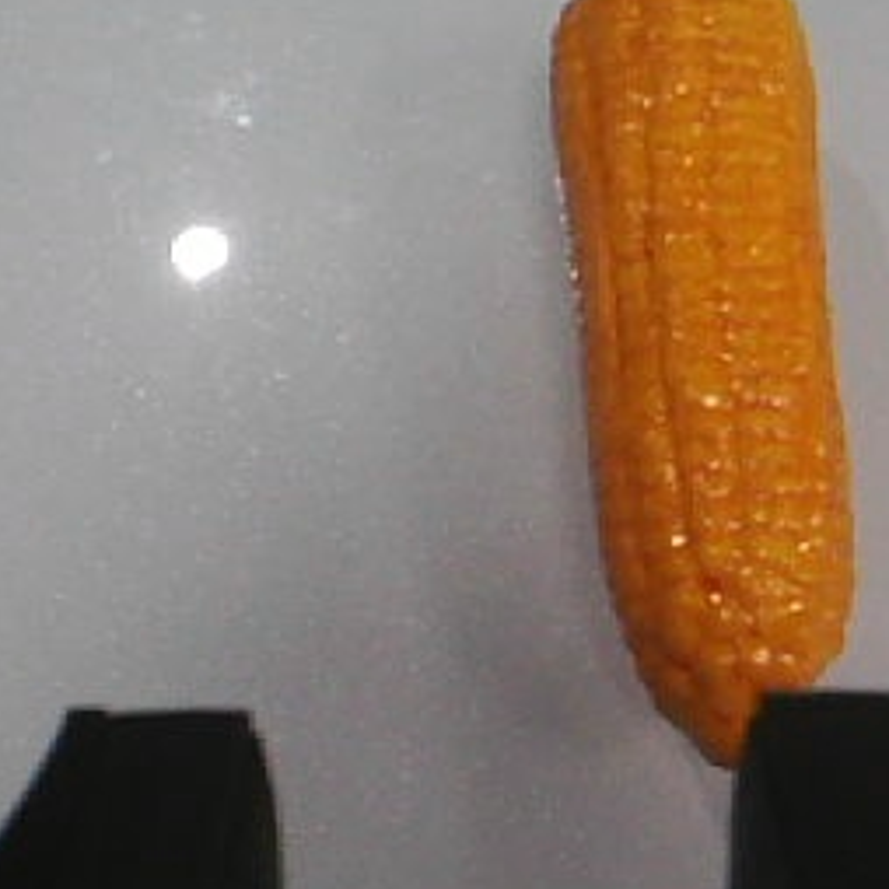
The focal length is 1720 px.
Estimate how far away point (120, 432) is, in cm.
30.6
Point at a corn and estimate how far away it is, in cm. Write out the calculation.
Pixel: (680, 61)
Edges: (587, 365), (831, 340)
Size in pixels = sqrt((831 - 587)^2 + (365 - 340)^2) = 245 px
Physical size ≈ 3.7 cm
Distance from the camera = focal length * physical size / size in pixels = 1720 * 3.7 / 245 = 26.0 cm
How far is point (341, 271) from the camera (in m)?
0.32
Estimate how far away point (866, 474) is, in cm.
28.6
